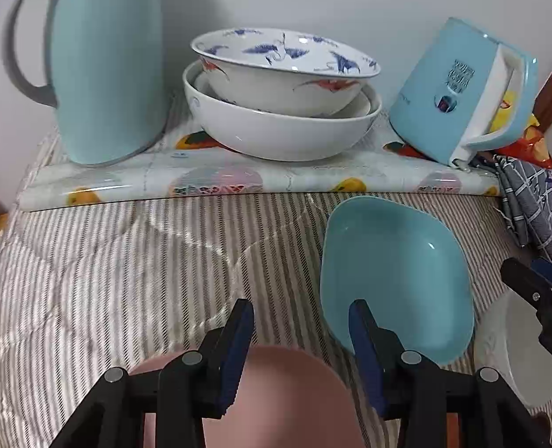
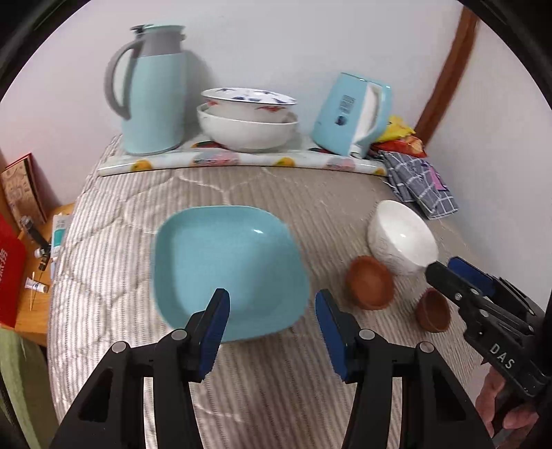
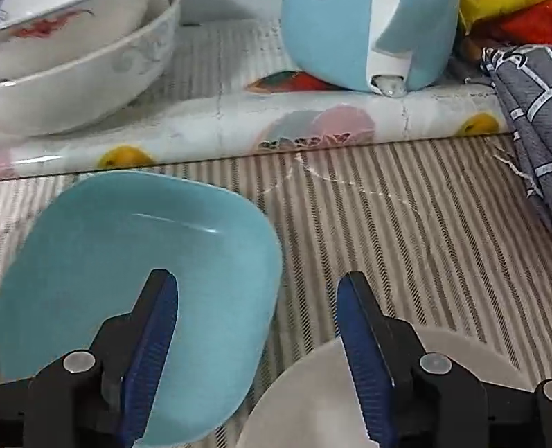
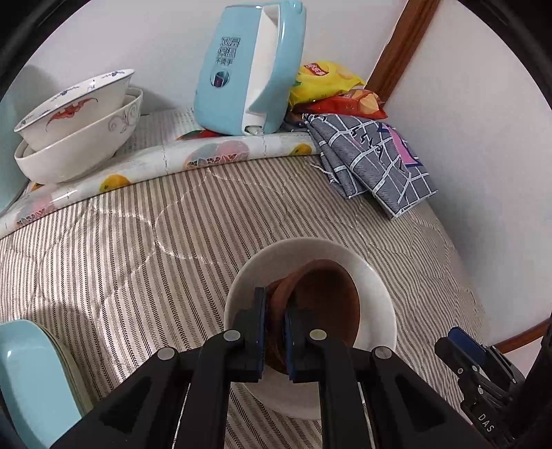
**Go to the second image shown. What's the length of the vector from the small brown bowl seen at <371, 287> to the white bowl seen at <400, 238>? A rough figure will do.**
The Euclidean distance from the small brown bowl seen at <371, 287> to the white bowl seen at <400, 238> measures 12cm.

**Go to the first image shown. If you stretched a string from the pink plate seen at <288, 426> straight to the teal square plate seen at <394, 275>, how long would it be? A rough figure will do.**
The vector from the pink plate seen at <288, 426> to the teal square plate seen at <394, 275> has a length of 15cm.

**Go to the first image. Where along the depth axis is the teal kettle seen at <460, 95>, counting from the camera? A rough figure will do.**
The picture puts the teal kettle seen at <460, 95> at a depth of 24cm.

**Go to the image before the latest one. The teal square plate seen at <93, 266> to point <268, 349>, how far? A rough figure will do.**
Going straight from the teal square plate seen at <93, 266> to point <268, 349> covers 11cm.

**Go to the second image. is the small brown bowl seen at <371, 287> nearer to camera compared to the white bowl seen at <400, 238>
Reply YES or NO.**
YES

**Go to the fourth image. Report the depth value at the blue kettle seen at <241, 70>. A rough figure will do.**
The blue kettle seen at <241, 70> lies at roughly 19cm from the camera.

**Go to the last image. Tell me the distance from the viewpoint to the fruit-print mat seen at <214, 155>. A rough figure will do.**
Along the camera's viewing axis, the fruit-print mat seen at <214, 155> is 22cm out.

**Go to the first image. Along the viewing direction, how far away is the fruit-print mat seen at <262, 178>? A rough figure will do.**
Relative to the camera, the fruit-print mat seen at <262, 178> sits at a depth of 23cm.

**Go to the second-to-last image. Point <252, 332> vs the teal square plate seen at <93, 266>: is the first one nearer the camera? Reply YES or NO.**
YES

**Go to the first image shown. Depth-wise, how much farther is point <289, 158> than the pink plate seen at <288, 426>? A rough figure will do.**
The camera's distance to point <289, 158> is greater than its distance to the pink plate seen at <288, 426> by 10cm.

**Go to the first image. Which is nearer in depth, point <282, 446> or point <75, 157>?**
Of point <282, 446> and point <75, 157>, the camera is closer to point <282, 446>.

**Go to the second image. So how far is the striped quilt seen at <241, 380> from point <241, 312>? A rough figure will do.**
The vector from the striped quilt seen at <241, 380> to point <241, 312> has a length of 7cm.

